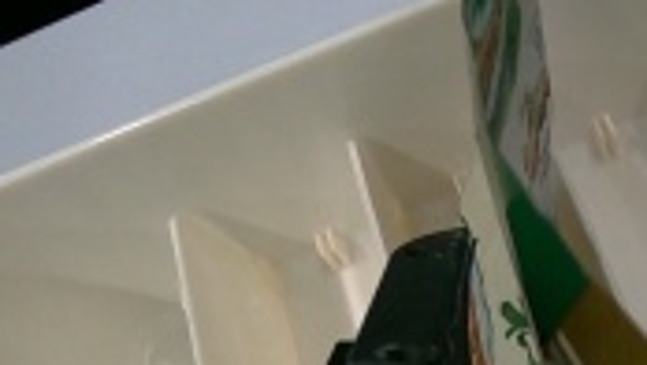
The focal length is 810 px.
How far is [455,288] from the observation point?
87mm

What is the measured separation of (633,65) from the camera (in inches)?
9.53

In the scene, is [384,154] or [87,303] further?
[87,303]

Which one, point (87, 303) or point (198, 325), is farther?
point (87, 303)

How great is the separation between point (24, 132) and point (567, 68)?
245mm

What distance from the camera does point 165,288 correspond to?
28.7 cm

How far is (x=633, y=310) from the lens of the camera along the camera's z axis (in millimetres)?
241

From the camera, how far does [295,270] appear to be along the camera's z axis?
287mm

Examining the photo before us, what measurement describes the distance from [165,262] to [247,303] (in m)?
0.033

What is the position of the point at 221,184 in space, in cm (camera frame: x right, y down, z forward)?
(-2.8, 0.1, 24.8)

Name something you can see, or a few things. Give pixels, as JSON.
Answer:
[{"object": "green snack pouch", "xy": [507, 98]}]

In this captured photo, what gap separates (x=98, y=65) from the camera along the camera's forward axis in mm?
386

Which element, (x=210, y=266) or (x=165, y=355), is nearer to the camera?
(x=210, y=266)

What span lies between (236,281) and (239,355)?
0.028m

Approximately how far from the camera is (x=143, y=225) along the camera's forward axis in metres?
0.257

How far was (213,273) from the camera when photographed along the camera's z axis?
0.817ft

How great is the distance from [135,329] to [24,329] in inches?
1.59

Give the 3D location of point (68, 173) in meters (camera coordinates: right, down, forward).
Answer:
(-0.065, -0.002, 0.233)
